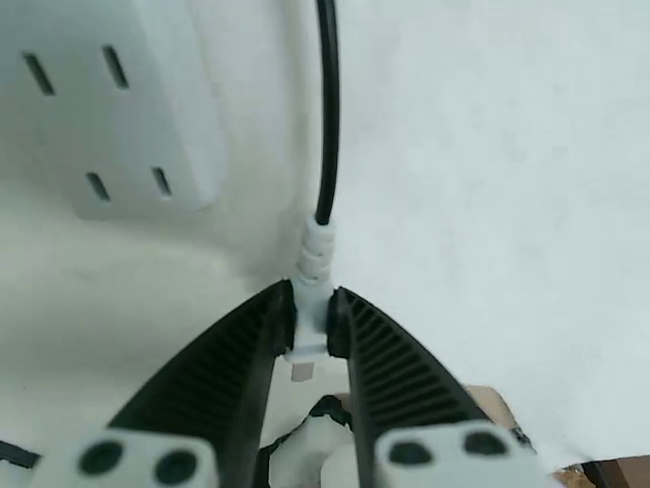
The distance from the camera to point (334, 401) comes out to 19.3 cm.
The z-distance from the camera to the outlet socket at (121, 113) is 9.0 cm.
In this image, the depth of point (400, 291) is roughly 14.6 cm.
From where the picture was taken, point (176, 375) is about 9.5 cm away.
